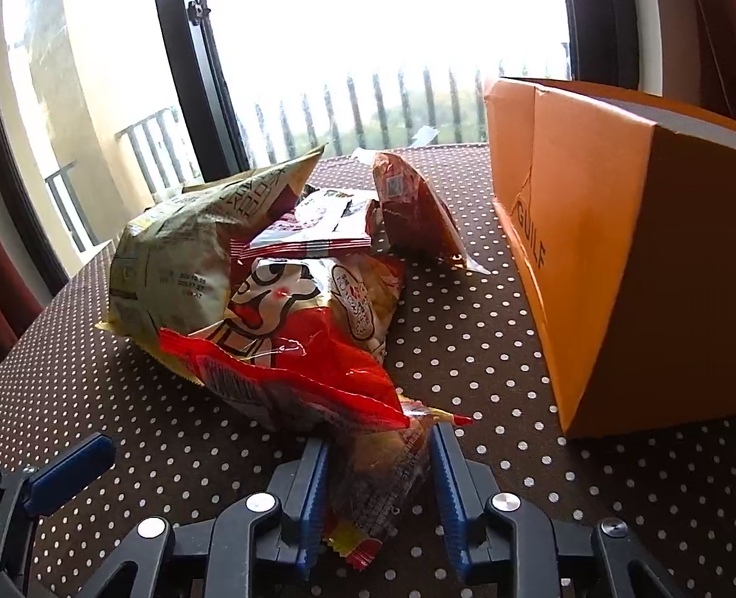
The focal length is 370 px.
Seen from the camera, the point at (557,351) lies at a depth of 5.3 inches.
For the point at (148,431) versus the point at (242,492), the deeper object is the point at (148,431).
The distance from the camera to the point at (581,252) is 4.1 inches.
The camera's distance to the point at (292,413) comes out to 4.3 inches.
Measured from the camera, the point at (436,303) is 7.9 inches away.
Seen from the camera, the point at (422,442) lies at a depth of 4.5 inches.
